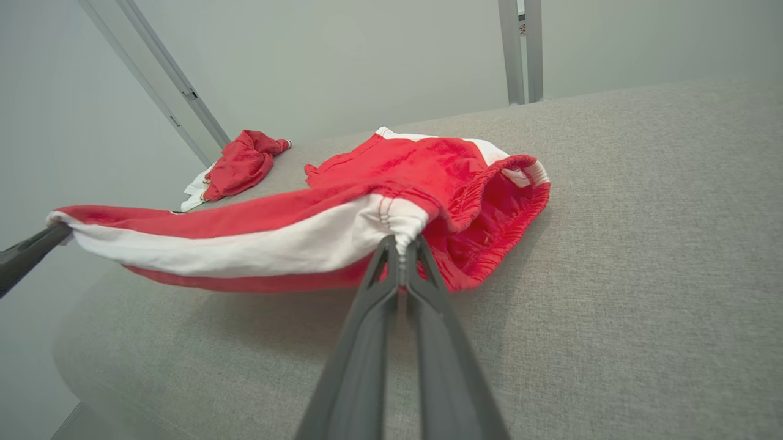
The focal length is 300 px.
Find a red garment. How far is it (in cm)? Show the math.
Location: (240, 168)
Opposite edges: (213, 200), (266, 135)
Size in the image = √((266 − 213)² + (200 − 135)²) = 84 px
Physical size ≈ 14.7 cm
Depth = focal length × physical size ÷ size in the image = 300 × 14.7 ÷ 84 = 52.5 cm
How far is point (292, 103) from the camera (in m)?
0.918
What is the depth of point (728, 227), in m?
0.188
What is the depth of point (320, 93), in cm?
86.5
